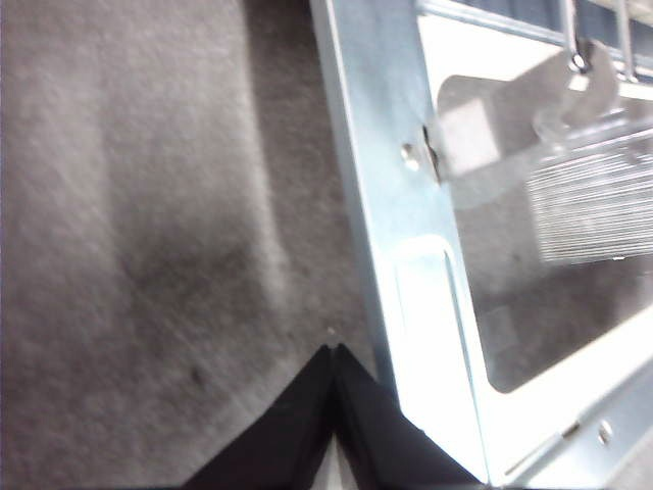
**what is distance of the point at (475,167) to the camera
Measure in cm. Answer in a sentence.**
The z-distance from the camera to the point at (475,167) is 14.5 centimetres.

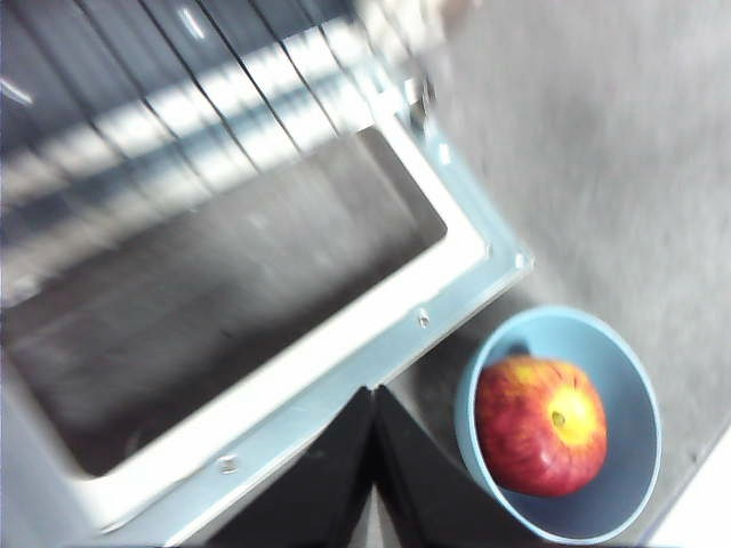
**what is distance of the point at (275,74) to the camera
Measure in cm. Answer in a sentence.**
The z-distance from the camera to the point at (275,74) is 29.0 centimetres.

